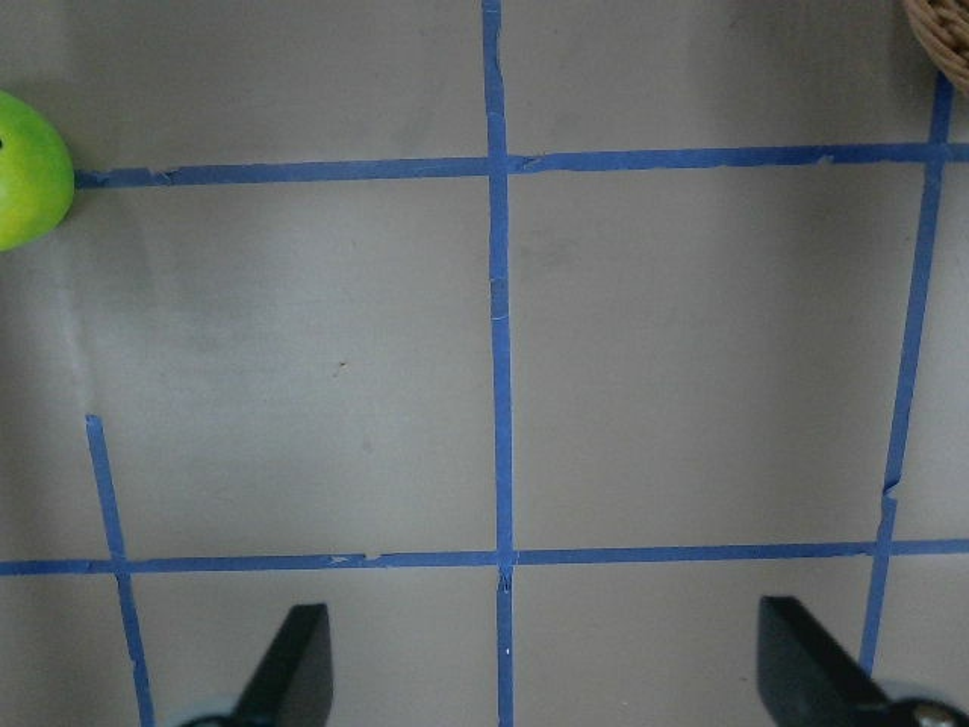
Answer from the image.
Under 20 centimeters from my fingertips to the lime-green apple? Reply YES or NO.

NO.

